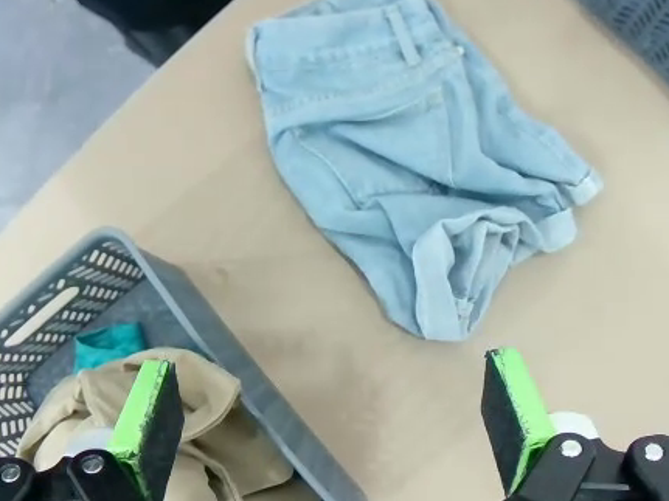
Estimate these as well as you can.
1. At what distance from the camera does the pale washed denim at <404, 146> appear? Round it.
44 cm, roughly.
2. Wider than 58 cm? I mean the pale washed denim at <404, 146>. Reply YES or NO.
NO
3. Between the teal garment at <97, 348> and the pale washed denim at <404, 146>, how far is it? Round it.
About 31 cm.
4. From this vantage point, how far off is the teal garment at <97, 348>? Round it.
About 46 cm.
